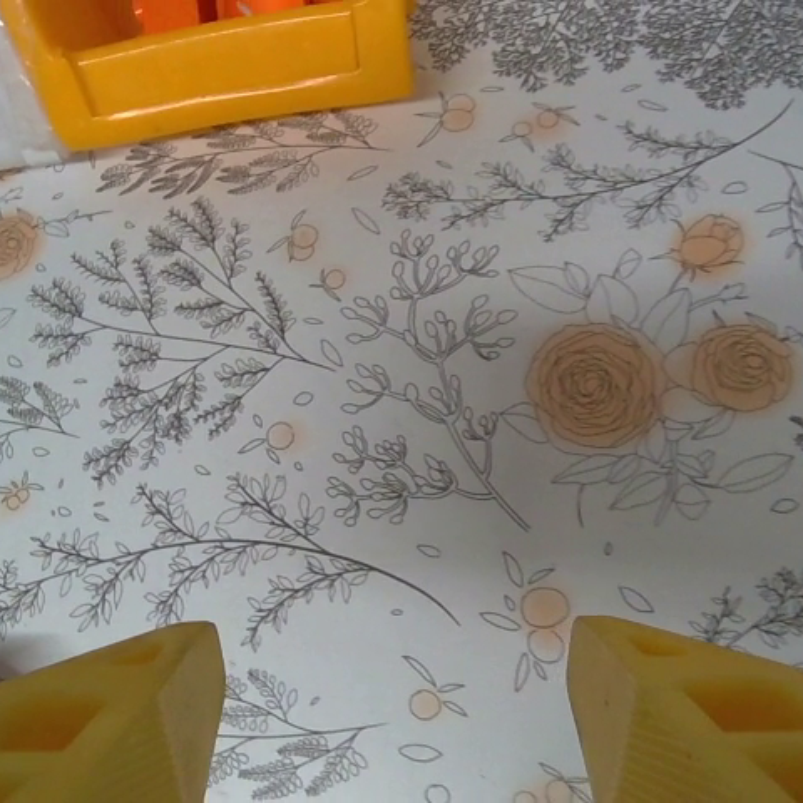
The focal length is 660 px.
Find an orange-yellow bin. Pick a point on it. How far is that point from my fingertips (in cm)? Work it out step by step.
Where the fingertips would meet: at (396, 649), depth: about 9.3 cm
Orange-yellow bin: at (112, 84), depth: about 20.6 cm
Forward = object depth - fingertip depth = 20.6 - 9.3 = 11.3 cm
Right of the fingertips: about -8.9 cm
Down from the fingertips: about -13.6 cm
Straight-line distance = sqrt(forward^2 + right^2 + down^2) = sqrt(11.3^2 + (-8.9)^2 + (-13.6)^2) = 19.8 cm
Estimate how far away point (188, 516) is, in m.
0.207
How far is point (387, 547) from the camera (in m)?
0.193
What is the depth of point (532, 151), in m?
0.216
